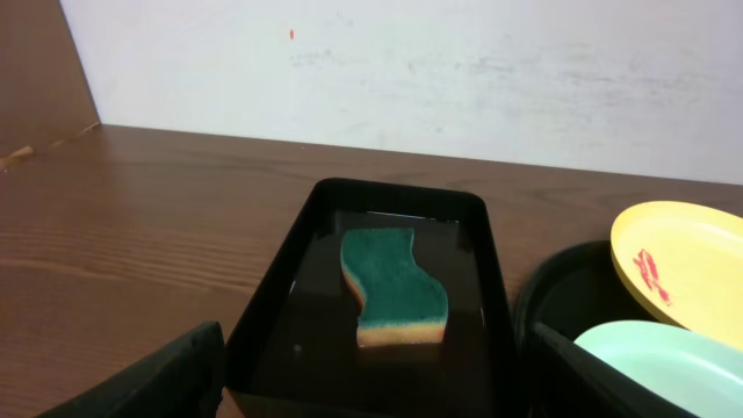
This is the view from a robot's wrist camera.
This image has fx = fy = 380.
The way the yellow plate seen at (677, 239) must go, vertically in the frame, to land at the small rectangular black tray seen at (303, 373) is down.
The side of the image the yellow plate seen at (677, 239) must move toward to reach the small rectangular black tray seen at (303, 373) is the left.
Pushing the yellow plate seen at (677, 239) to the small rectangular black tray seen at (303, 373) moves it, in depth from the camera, closer
